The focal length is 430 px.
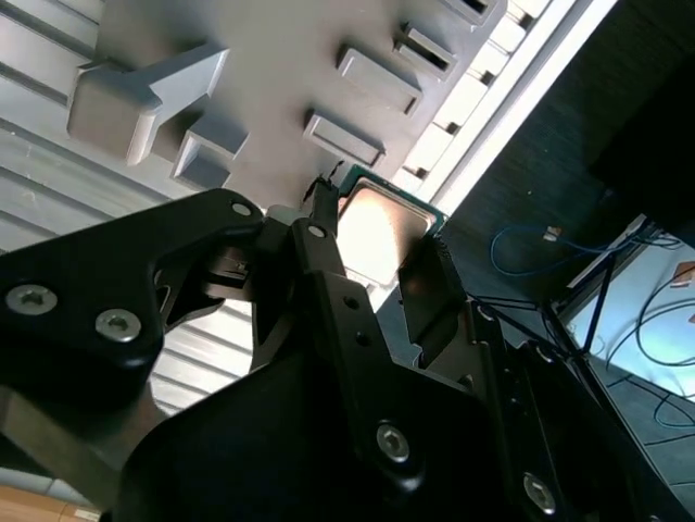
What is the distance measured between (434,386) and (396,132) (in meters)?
0.248

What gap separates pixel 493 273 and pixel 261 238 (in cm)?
139.8

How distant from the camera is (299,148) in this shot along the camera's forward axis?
1.025 feet

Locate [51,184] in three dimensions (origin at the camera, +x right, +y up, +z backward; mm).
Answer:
(-233, 59, -336)

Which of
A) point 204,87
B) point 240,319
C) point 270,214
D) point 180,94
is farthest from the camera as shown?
point 240,319

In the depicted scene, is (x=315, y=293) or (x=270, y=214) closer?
(x=315, y=293)

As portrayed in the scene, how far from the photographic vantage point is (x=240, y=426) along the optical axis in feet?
0.205

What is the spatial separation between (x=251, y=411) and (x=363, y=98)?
0.869 ft

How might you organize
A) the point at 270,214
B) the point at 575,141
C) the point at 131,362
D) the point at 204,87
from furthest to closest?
the point at 575,141 → the point at 204,87 → the point at 270,214 → the point at 131,362

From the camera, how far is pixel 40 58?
0.287m

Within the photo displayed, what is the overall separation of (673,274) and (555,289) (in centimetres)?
32.7

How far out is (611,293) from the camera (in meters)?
1.265

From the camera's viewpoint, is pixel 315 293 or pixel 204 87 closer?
pixel 315 293

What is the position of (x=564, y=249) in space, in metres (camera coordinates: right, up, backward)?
(0.690, 0.029, -1.355)

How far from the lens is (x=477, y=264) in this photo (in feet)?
4.575

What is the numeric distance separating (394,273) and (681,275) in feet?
4.718

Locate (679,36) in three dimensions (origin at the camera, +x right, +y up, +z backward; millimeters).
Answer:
(801, 535, -1026)

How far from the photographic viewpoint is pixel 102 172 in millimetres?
330

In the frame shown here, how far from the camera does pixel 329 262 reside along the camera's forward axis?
102 mm

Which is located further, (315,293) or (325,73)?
(325,73)

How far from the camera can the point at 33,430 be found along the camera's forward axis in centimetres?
6.2

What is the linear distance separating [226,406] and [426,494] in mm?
33

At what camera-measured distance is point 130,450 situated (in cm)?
6.1
